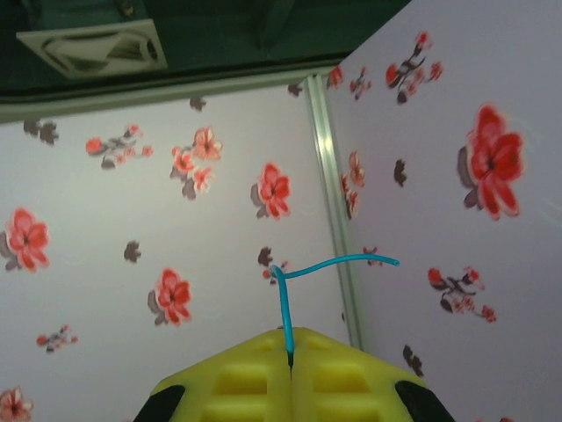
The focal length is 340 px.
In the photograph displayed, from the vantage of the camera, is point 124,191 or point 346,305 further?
point 346,305

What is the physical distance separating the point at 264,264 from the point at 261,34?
10.614ft

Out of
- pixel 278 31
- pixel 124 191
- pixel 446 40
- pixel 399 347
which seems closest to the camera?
pixel 446 40

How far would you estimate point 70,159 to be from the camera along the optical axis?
0.64m

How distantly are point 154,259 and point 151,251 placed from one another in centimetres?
1.7

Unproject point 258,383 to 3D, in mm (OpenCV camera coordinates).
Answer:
(-5, 36, 72)

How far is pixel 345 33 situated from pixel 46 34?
8.786 feet

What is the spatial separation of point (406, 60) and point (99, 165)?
1.854 feet

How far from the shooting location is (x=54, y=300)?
2.112 feet

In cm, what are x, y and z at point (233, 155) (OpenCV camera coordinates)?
(-10.3, -11.6, 70.4)

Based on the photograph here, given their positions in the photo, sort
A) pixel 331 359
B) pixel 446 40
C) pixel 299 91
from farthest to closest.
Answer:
1. pixel 299 91
2. pixel 446 40
3. pixel 331 359

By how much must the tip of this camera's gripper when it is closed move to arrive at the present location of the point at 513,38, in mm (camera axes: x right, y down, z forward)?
(212, -198, 222)

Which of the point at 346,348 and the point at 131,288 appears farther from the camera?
the point at 131,288

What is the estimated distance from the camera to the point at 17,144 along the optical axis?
2.033ft

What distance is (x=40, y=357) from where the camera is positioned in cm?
64.3

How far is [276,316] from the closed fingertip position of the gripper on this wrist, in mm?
673

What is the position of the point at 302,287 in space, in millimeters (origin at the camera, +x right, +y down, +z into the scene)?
(42, 165, 749)

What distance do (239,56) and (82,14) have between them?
4.412ft

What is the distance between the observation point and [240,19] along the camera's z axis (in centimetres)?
332.1

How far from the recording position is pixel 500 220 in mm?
365

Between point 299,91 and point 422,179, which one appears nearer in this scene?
point 422,179

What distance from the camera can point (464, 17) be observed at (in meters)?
0.36

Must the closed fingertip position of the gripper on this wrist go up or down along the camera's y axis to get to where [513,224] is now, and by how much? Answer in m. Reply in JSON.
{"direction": "up", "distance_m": 0.023}

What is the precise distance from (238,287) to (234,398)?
67.5 cm

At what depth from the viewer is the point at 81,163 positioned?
0.64 meters

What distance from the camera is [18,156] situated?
24.45 inches

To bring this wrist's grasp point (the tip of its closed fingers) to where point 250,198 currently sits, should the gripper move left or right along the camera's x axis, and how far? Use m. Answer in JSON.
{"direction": "left", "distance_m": 0.070}
